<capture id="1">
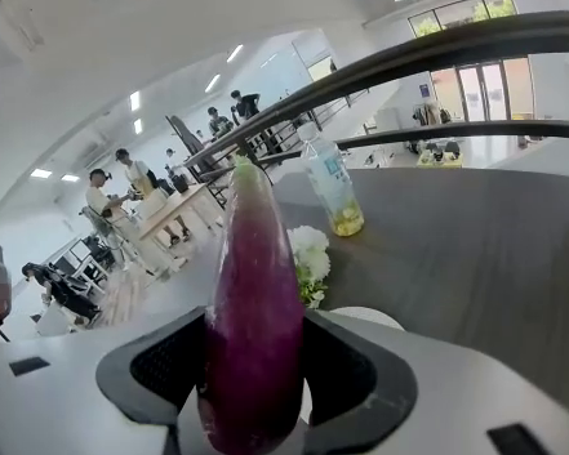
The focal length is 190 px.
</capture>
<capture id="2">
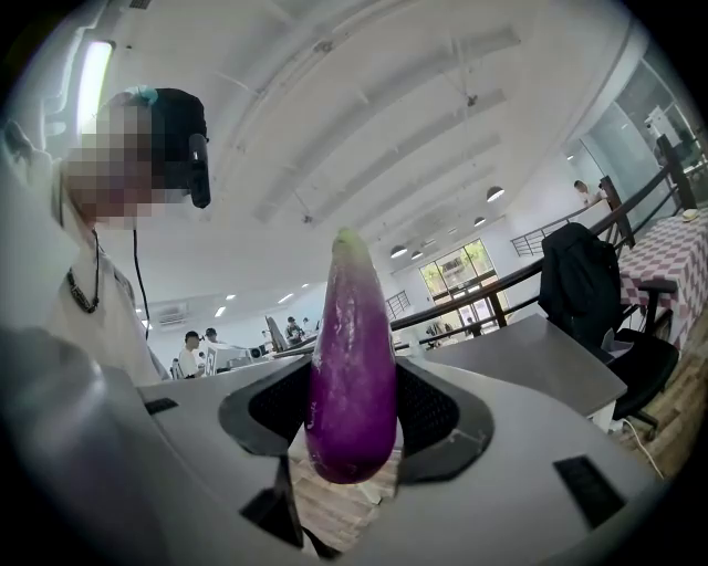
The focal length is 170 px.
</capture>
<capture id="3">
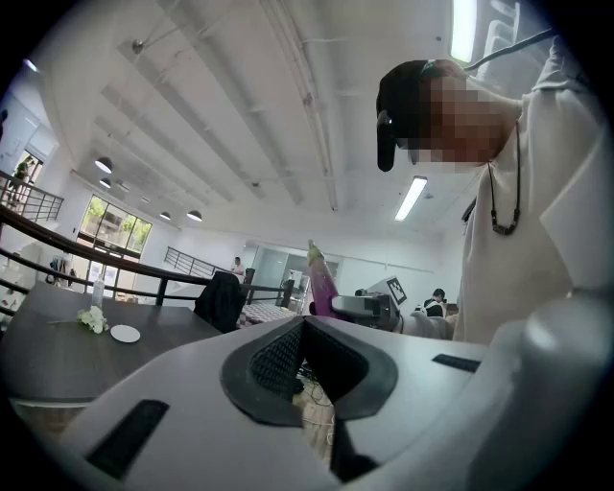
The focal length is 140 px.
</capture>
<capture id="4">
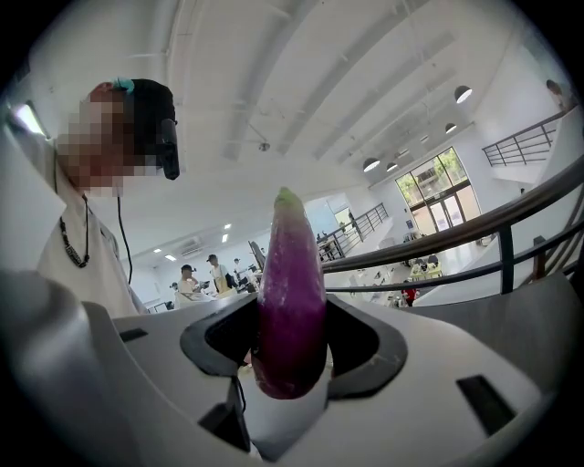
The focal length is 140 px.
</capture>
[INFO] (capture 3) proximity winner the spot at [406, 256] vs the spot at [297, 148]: the spot at [297, 148]
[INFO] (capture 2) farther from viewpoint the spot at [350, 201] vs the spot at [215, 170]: the spot at [350, 201]
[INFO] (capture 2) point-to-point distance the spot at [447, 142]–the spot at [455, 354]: 423.4 cm
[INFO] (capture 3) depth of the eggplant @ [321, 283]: 22.8 cm
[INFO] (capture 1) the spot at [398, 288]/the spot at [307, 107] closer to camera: the spot at [398, 288]
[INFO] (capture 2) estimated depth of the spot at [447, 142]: 281.5 cm
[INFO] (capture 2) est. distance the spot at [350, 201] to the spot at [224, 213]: 278.8 cm
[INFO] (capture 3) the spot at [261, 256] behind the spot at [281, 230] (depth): 156.0 cm
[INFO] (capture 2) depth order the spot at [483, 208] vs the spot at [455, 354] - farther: the spot at [483, 208]
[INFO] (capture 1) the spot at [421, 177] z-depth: 38.5 cm
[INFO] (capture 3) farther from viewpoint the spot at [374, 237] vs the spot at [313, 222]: the spot at [313, 222]
